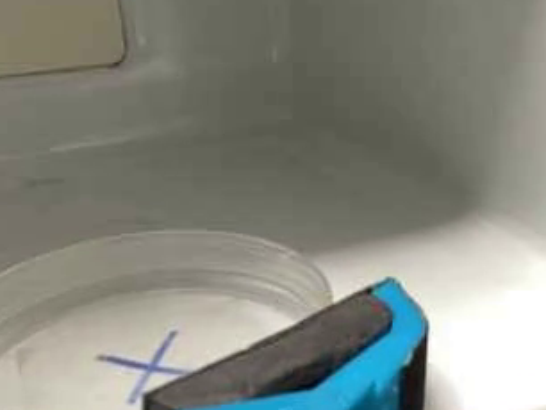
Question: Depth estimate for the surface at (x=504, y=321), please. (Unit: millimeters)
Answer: Approx. 224 millimeters.

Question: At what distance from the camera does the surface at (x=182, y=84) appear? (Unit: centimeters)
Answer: Approx. 42 centimeters.

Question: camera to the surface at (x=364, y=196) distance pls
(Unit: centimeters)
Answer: Approx. 32 centimeters.

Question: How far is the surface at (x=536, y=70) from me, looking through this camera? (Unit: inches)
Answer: Approx. 10 inches.

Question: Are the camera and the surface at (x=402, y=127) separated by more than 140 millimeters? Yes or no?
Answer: Yes.

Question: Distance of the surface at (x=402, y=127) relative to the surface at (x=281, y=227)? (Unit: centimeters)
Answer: Approx. 7 centimeters.

